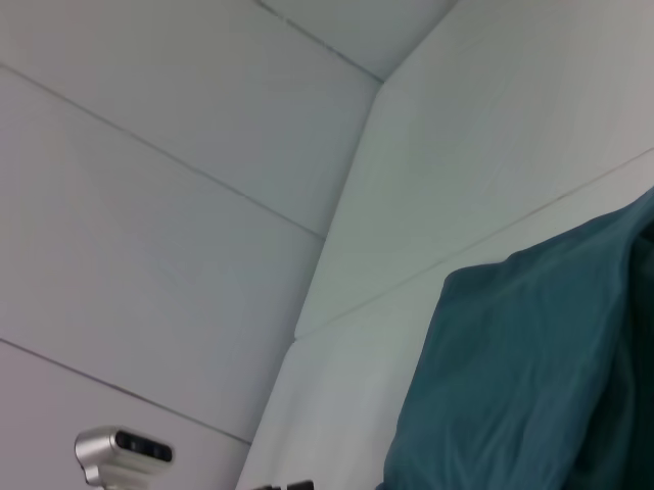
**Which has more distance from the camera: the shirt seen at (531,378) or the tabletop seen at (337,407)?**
Given the tabletop seen at (337,407) and the shirt seen at (531,378), the farther one from the lens is the tabletop.

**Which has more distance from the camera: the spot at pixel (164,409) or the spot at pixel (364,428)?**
Given the spot at pixel (364,428) and the spot at pixel (164,409), the farther one from the lens is the spot at pixel (164,409).

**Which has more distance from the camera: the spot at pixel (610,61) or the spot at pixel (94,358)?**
Given the spot at pixel (94,358) and the spot at pixel (610,61), the farther one from the lens is the spot at pixel (94,358).

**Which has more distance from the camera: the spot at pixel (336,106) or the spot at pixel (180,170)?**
Given the spot at pixel (180,170) and the spot at pixel (336,106), the farther one from the lens is the spot at pixel (336,106).

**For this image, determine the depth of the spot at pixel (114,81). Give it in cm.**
Seen from the camera, the spot at pixel (114,81) lies at a depth of 102.8 cm.

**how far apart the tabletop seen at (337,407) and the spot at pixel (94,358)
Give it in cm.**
The actual distance between the tabletop seen at (337,407) and the spot at pixel (94,358) is close to 41.2 cm.

